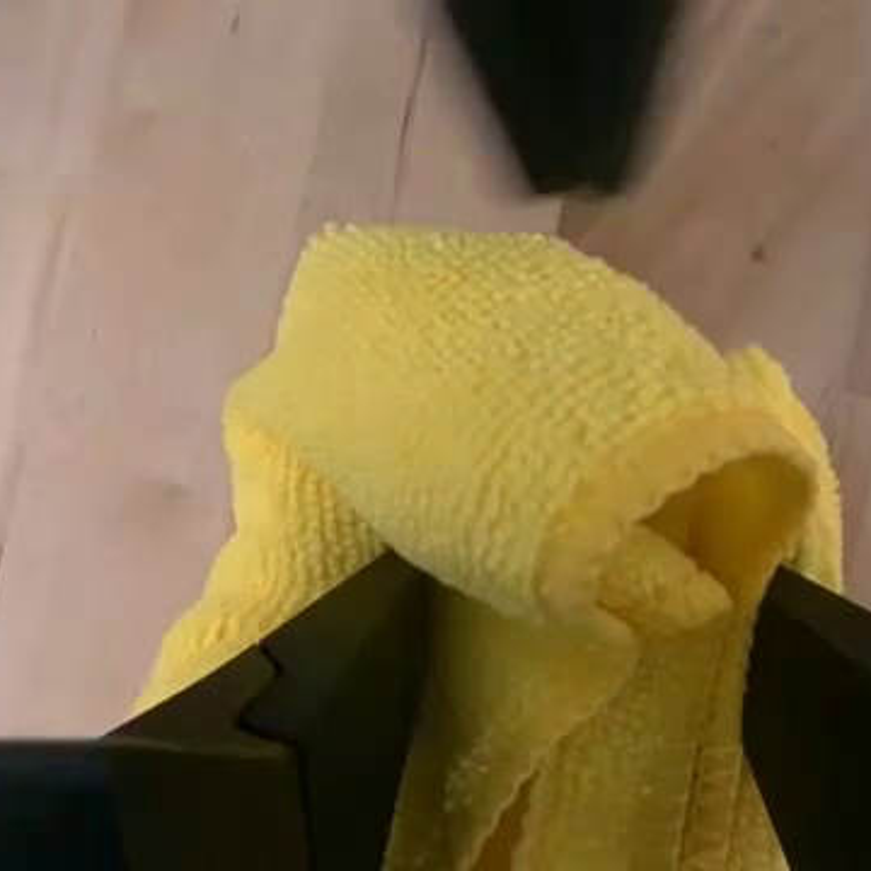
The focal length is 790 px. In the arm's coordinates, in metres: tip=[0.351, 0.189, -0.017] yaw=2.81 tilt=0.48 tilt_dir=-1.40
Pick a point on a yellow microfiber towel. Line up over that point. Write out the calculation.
Yellow microfiber towel: at (535, 487)
Going straight down, the gripper lands at: (584, 573)
Offset right in the picture ≈ 0.001 m
Offset up in the picture ≈ 0.012 m
Picture right, in the arm's axes = (cos(yaw), sin(yaw)) = (cos(2.81), sin(2.81)) = (-0.946, 0.326)
Picture up, in the arm's axes = (-sin(yaw), cos(yaw)) = (-0.326, -0.946)
Move = offset right * picture right + offset up * picture up = 0.001 * (-0.946, 0.326) + 0.012 * (-0.326, -0.946) = (-0.005, -0.011) m
Goal = tip + move = (0.351, 0.189) + (-0.005, -0.011) = (0.346, 0.178) m
Length of the move = sqrt((-0.005)^2 + (-0.011)^2) = 0.012 m
Lined up before the move (within 0.02 m)? 0.012 < 0.02, so yes
